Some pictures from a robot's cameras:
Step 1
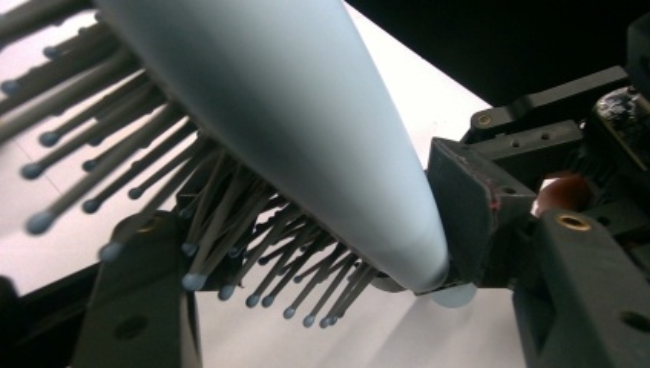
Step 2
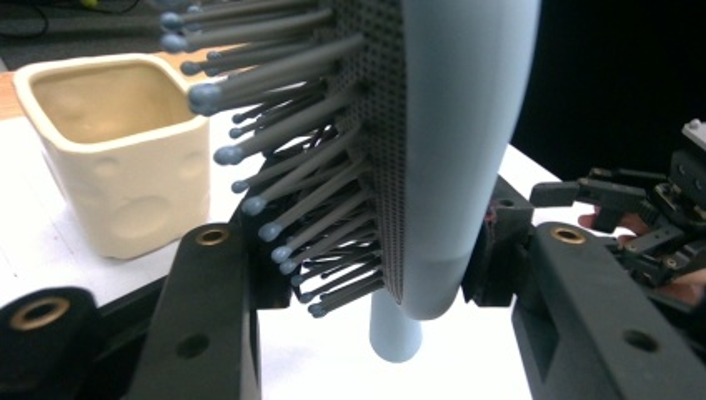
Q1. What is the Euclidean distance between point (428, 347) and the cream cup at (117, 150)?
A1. 24.5 centimeters or so.

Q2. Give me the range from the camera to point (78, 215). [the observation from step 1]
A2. Maybe 17.7 centimeters.

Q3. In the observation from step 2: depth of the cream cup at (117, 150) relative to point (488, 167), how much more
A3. About 12.2 centimeters further away.

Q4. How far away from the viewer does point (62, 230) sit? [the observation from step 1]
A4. I'd estimate 17.0 centimeters.

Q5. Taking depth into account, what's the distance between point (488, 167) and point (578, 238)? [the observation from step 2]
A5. Close to 3.4 centimeters.

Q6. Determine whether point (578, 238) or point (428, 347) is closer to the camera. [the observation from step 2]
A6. Should be point (578, 238).

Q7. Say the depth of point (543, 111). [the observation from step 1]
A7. That's 12.7 centimeters.

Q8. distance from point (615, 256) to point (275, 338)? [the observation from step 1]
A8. The distance is about 15.0 centimeters.

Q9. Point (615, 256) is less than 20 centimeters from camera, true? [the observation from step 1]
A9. yes

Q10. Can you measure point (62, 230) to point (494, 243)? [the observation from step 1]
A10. Looks like 19.9 centimeters.

